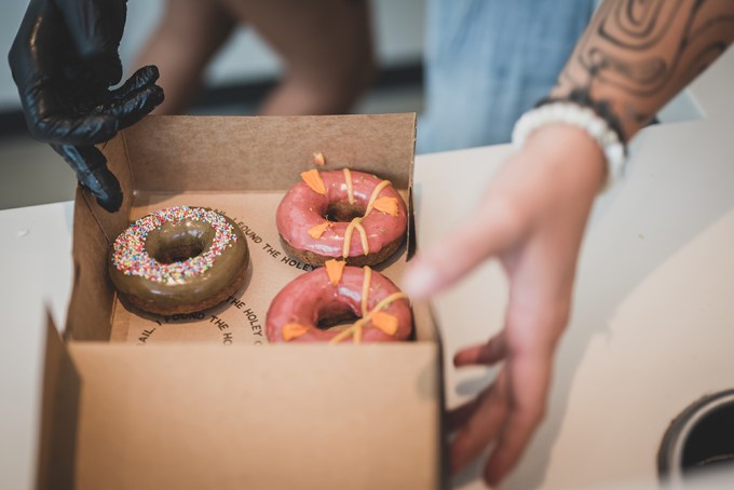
Question: I want to know how far the pink glazed donut seen at 339,307 is from the surface at 32,277. Report lengths in metres.
Answer: 0.213

Question: In this photo, does the white beaded bracelet lie less than 1.2 m from the point the shot was taken from? Yes or no?
Answer: Yes.

Question: Estimate the camera's range to the pink glazed donut seen at 339,307. Report lengths in metres.
Answer: 0.646

Question: I want to know how far the surface at 32,277 is from the camera. Report lengths in metres.
Answer: 0.646

Question: Estimate the camera's range to the surface at 719,316. Report lengths in metres.
Answer: 0.613

Question: Checking: how far is the surface at 656,420 from my camera right now (metres)?
Answer: 0.564

Question: How far into the scene is the surface at 633,109, counting from the camera (metres)?
Answer: 0.539

